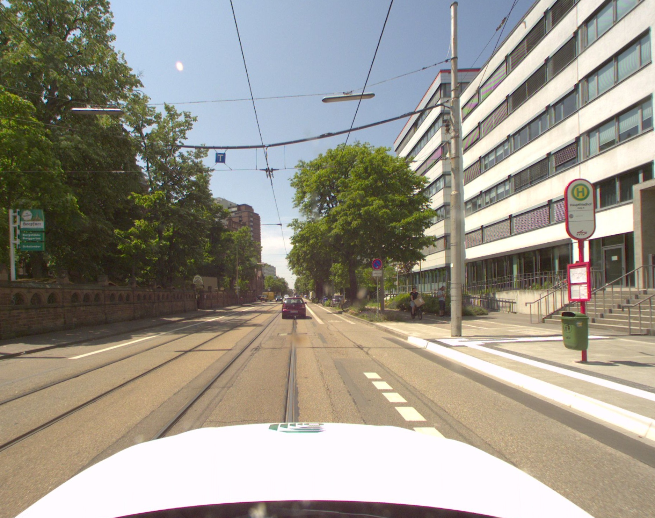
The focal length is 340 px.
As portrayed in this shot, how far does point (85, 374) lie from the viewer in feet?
21.2

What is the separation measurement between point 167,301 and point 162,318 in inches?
172

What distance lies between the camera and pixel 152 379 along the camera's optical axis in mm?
5893

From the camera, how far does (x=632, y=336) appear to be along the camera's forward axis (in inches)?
398

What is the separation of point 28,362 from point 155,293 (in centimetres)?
1844

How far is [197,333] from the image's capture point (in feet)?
45.8

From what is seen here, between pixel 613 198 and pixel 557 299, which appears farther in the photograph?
pixel 613 198

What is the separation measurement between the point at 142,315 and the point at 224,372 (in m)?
19.9

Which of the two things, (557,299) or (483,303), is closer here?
(557,299)

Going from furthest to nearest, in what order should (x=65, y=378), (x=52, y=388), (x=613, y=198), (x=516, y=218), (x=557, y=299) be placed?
(x=516, y=218)
(x=613, y=198)
(x=557, y=299)
(x=65, y=378)
(x=52, y=388)

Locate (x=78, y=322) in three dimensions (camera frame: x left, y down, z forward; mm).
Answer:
(12770, 3141, 15752)

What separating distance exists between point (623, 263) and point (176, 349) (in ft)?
72.0

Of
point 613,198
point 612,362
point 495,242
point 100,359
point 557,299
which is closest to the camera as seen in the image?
point 612,362

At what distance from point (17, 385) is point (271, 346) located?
19.9 feet

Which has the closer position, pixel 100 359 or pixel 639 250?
pixel 100 359

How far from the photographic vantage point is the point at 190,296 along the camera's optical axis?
34.4 metres

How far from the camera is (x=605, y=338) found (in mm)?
9898

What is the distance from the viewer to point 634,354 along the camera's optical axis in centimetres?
757

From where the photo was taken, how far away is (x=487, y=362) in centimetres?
725

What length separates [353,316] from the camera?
76.4ft

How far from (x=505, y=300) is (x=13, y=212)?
2577cm

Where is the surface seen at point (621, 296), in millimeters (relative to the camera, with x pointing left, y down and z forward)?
(-10496, 1421, 13435)

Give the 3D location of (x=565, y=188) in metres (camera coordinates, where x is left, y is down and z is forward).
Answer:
(-4.61, -1.32, 7.41)
